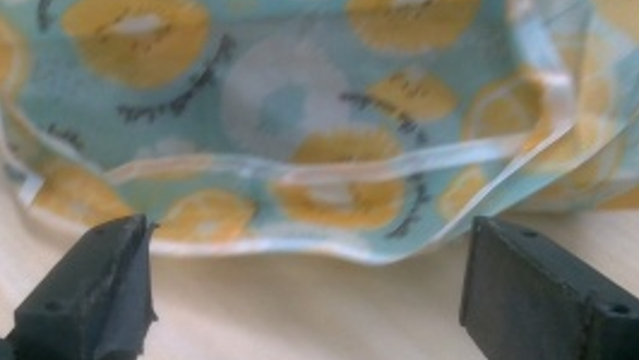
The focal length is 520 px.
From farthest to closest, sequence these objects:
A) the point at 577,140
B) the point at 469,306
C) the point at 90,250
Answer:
the point at 577,140
the point at 469,306
the point at 90,250

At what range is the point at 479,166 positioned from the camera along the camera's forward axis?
0.596 ft

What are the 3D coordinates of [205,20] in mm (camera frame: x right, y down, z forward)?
(-37, -51, 168)

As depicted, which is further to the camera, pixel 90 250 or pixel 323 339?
pixel 323 339

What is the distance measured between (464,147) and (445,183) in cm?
1.4

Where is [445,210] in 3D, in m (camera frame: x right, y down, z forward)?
(0.040, 0.010, 0.173)

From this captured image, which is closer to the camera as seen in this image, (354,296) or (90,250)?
(90,250)

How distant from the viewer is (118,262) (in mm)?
76

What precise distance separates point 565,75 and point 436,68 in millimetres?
39

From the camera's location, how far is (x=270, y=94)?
0.182m

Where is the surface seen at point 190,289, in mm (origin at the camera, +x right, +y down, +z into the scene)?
(-46, 39, 182)

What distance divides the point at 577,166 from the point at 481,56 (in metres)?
0.046

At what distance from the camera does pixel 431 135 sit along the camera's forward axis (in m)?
0.187

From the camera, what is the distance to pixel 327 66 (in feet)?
0.593

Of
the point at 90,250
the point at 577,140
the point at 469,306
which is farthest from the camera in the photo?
the point at 577,140

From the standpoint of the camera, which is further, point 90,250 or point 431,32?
point 431,32

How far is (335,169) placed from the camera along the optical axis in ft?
0.610

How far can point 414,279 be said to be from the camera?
0.652 feet

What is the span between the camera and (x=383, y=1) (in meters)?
0.169

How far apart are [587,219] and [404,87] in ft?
0.348

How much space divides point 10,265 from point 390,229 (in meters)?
0.136

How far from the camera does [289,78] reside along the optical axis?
181 mm

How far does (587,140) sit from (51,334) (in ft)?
0.499
